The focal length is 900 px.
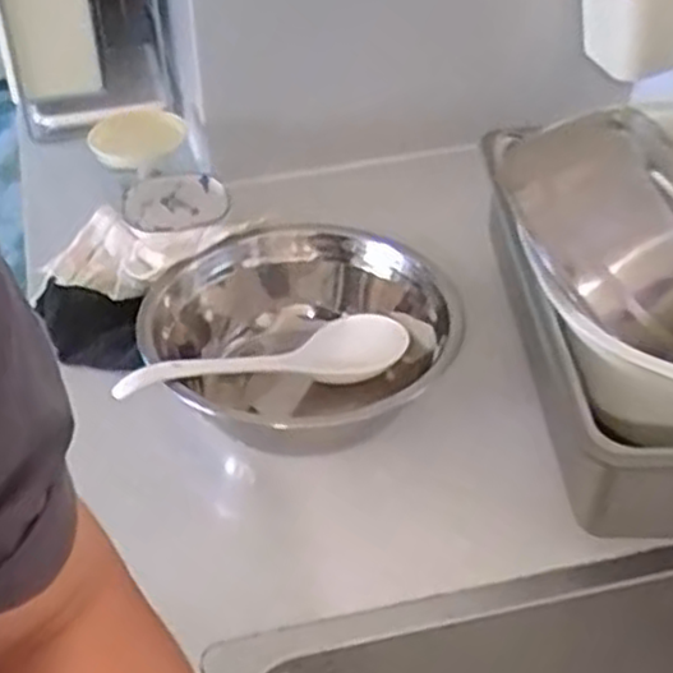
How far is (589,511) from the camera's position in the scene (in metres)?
0.500

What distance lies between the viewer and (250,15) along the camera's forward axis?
90.8 centimetres

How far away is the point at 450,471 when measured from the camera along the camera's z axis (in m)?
0.578

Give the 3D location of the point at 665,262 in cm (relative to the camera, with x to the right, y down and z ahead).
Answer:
(18.8, -4.1, 54.1)

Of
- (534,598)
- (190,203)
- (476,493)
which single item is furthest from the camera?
(190,203)

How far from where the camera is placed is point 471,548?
0.532 meters

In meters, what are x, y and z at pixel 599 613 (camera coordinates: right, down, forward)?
(0.154, 0.164, 0.530)

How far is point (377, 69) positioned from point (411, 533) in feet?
1.577

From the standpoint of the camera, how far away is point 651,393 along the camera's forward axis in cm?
49.2

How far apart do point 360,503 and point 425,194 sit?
433 mm

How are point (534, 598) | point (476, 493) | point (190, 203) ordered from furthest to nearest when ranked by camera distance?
point (190, 203) > point (476, 493) > point (534, 598)

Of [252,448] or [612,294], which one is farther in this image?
[252,448]

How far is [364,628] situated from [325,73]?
0.583 m

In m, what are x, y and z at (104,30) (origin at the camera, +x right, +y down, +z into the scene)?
(-0.215, -0.279, 0.838)

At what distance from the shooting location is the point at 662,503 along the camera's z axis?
1.532 ft

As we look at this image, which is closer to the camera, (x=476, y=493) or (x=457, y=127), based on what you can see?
(x=476, y=493)

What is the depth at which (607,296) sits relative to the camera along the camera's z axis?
0.525 meters

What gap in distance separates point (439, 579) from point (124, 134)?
0.498 meters

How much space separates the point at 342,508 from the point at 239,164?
21.12 inches

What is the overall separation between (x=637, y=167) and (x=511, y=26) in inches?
12.85

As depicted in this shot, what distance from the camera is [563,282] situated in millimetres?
508

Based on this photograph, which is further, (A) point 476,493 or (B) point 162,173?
(B) point 162,173

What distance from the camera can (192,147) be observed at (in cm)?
84.8
